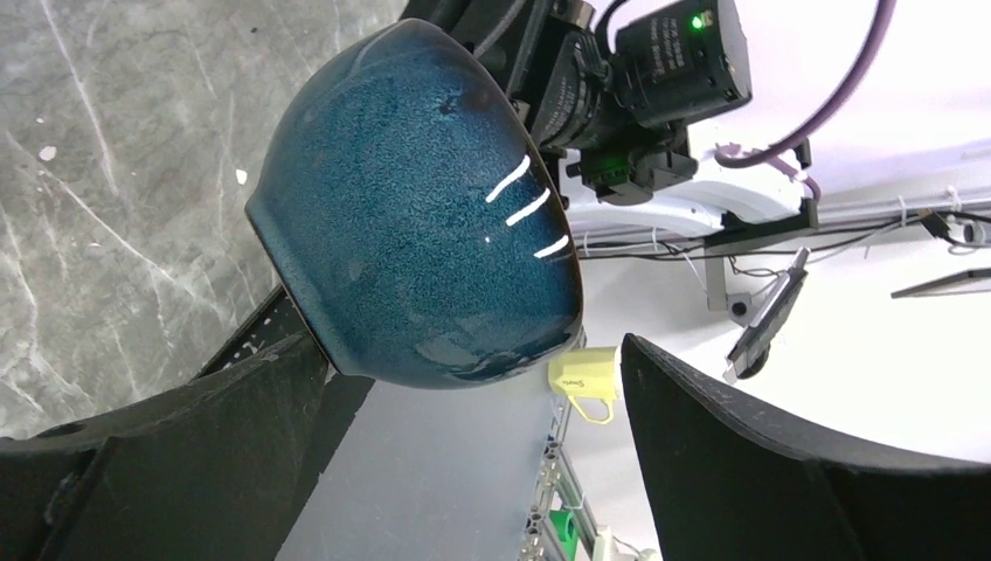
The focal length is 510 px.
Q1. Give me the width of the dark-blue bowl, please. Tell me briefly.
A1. My estimate is 2.9 inches.

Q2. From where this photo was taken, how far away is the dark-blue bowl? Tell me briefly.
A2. That's 4.6 inches.

